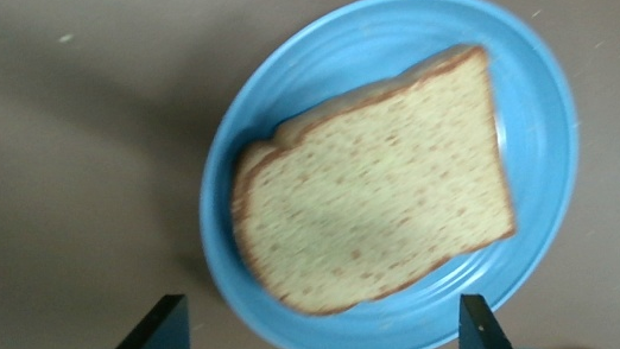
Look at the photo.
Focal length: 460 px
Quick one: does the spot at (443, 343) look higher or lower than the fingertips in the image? lower
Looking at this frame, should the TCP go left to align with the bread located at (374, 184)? no
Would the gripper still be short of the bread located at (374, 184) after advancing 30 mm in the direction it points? yes
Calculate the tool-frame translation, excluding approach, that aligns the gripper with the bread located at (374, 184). right 20 mm, then up 31 mm
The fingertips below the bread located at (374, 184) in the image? yes
